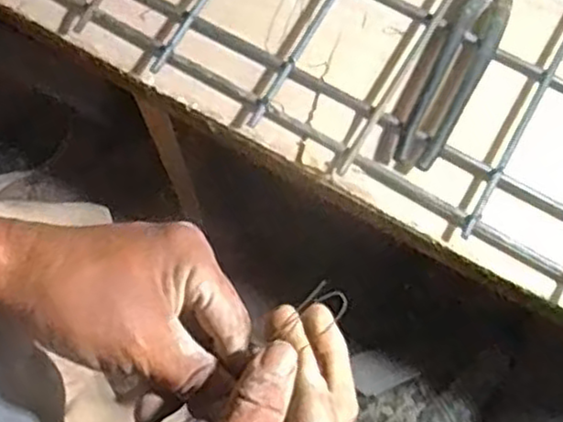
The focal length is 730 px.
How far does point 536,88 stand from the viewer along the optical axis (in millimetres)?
699

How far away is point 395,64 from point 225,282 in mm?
435

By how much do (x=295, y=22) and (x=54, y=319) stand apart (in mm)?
487

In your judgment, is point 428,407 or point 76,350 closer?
point 76,350

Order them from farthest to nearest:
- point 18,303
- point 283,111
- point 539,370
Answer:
1. point 539,370
2. point 283,111
3. point 18,303

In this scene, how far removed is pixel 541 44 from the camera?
736 millimetres

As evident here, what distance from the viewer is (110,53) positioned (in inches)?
28.56

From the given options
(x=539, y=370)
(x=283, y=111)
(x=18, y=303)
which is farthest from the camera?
(x=539, y=370)

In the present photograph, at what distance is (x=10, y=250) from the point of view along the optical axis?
0.311m

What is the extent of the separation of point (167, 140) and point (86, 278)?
53.8 centimetres

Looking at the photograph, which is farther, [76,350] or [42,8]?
[42,8]

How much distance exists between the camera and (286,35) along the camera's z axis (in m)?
0.720

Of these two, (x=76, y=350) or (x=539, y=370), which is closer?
(x=76, y=350)

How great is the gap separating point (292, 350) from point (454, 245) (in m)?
0.403

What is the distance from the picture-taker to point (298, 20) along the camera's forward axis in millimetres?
719

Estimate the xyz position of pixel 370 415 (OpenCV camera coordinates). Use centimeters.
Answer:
(15.8, 36.3, 130.7)

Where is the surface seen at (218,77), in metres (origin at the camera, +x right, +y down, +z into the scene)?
(-0.062, -0.130, 0.703)

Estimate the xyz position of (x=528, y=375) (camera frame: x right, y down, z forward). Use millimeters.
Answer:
(432, 288, 1284)

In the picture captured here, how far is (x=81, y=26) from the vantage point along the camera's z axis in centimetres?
70.5

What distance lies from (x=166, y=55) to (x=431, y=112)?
26.0 cm

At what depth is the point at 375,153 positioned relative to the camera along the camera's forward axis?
27.62 inches

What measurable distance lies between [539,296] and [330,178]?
22.5 cm

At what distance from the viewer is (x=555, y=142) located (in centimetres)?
72.4
